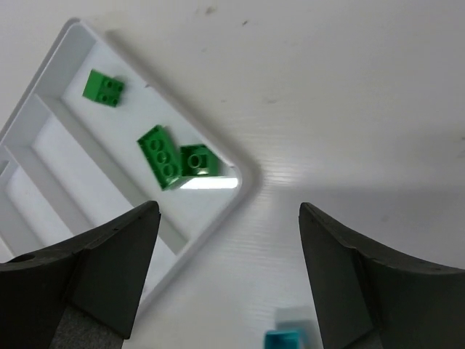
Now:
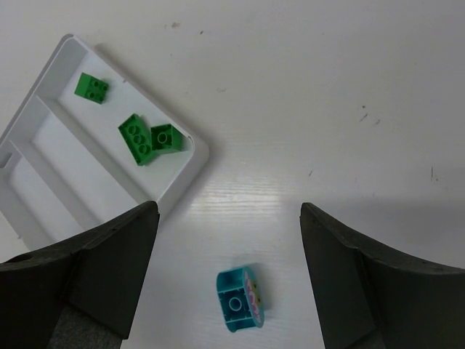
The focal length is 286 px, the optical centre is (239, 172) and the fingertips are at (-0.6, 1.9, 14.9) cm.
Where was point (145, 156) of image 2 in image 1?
[171, 179]
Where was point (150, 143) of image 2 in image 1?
[179, 165]
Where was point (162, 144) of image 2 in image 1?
[194, 169]
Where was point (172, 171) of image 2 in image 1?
[207, 201]
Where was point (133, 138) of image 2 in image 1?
[156, 156]
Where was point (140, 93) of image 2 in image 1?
[167, 102]
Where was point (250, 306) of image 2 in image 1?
out of view
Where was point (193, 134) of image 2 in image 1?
[235, 158]
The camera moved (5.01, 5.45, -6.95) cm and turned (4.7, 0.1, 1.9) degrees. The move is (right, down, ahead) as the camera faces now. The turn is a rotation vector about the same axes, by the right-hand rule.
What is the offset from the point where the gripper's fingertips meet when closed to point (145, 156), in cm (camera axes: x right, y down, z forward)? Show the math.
In image 1: (171, 179)
Lens distortion: small
Without the rotation = (171, 179) rotated by (-4.7, -0.1, -1.9) degrees = (171, 205)
Shift in y = 205 − 156 = 49 px
Pixels from centre = 205 − 172 = 33 px
Depth = (focal length × move down − pixels from centre × move ahead) / shift = (286 × 5.45 − 33 × (-6.95)) / 49 = (1558.7 − (-229.35)) / 49 = 1788.05 / 49 = 36.5 cm
Right of the camera = (x − centre x) × depth / focal length = (145 − 239) × 36.5 / 286 = -12.0 cm
Down from the camera = (y − centre y) × depth / focal length = (156 − 172) × 36.5 / 286 = -2.0 cm
Offset = (right, down, depth) − fingertips = (-12.0, -2.0, 36.5) − (-0.6, 1.9, 14.9) = (-11.4, -3.9, 21.6) cm
Between the fingers? no
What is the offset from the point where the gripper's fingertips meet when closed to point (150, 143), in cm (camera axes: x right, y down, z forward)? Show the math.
In image 1: (179, 165)
Lens distortion: small
Without the rotation = (179, 165) rotated by (-4.7, -0.1, -1.9) degrees = (179, 190)
Shift in y = 190 − 143 = 47 px
Pixels from centre = 190 − 172 = 18 px
Depth = (focal length × move down − pixels from centre × move ahead) / shift = (286 × 5.45 − 18 × (-6.95)) / 47 = (1558.7 − (-125.1)) / 47 = 1683.8 / 47 = 35.8 cm
Right of the camera = (x − centre x) × depth / focal length = (150 − 239) × 35.8 / 286 = -11.1 cm
Down from the camera = (y − centre y) × depth / focal length = (143 − 172) × 35.8 / 286 = -3.6 cm
Offset = (right, down, depth) − fingertips = (-11.1, -3.6, 35.8) − (-0.6, 1.9, 14.9) = (-10.5, -5.5, 20.9) cm
Between the fingers? no
